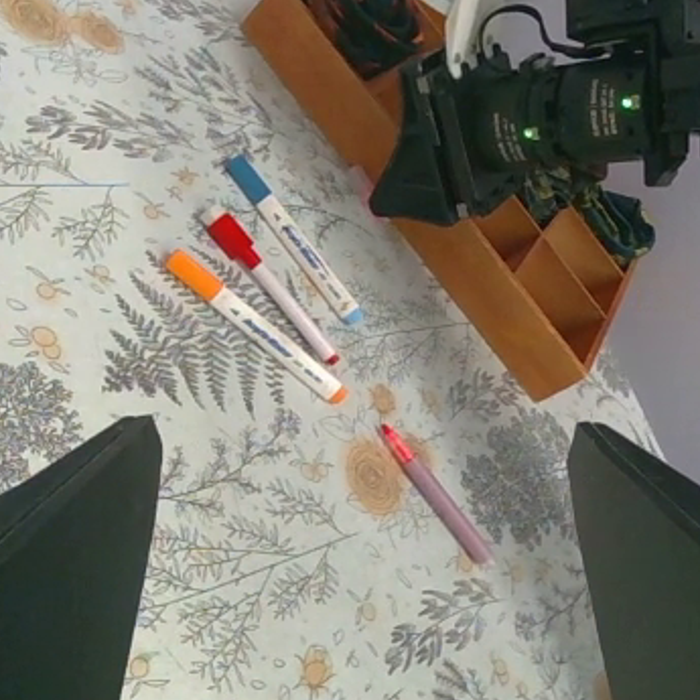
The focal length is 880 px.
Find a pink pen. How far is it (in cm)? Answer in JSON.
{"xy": [416, 467], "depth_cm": 51.0}
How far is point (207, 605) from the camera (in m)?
0.377
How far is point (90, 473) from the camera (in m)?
0.114
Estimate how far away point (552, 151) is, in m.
0.485
